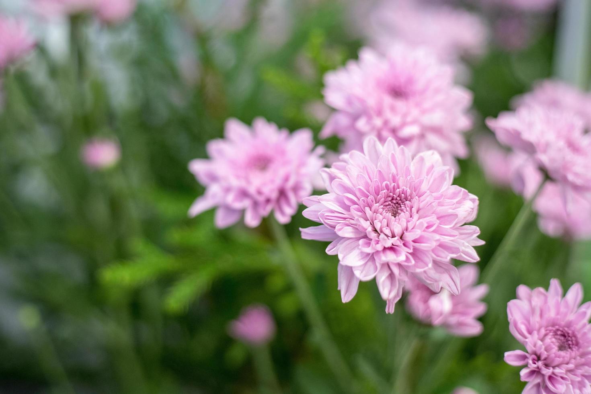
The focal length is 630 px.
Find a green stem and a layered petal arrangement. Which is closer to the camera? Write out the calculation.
Green stem: pixel (510, 239), depth: about 24.8 cm
Layered petal arrangement: pixel (393, 220), depth: about 20.4 cm
Compare the depths: 20.4 < 24.8
Answer: layered petal arrangement
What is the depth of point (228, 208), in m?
0.259
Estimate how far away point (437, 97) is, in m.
0.254
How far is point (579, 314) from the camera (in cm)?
20.6
